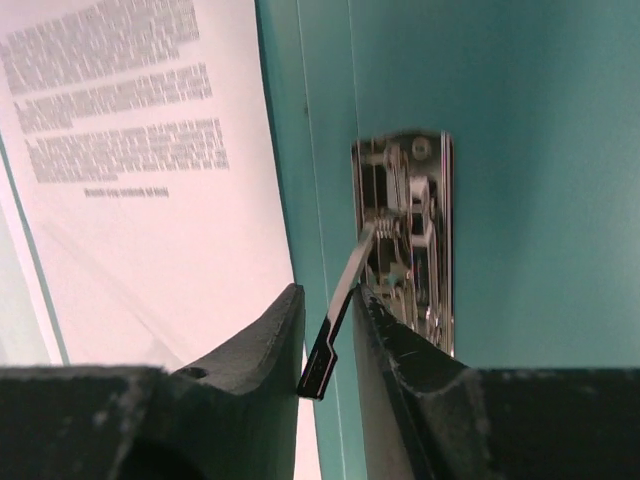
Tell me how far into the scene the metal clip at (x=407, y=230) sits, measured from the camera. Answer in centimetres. ~15.2 cm
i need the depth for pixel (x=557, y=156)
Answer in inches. ~5.0 in
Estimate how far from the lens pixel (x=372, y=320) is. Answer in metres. ~0.105 m
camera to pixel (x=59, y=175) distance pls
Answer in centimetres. ~25.8 cm
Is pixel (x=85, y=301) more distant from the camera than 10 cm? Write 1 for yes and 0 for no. 1
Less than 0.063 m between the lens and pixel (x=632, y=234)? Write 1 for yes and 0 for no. 0
